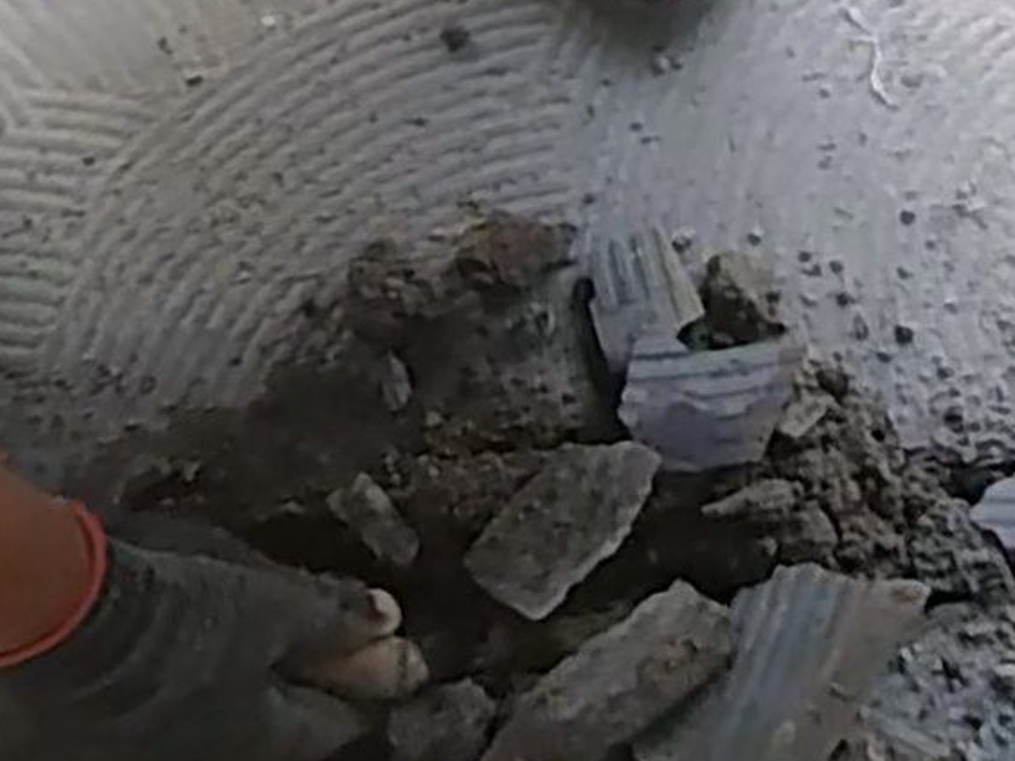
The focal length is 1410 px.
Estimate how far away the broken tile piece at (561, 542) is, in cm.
51.9
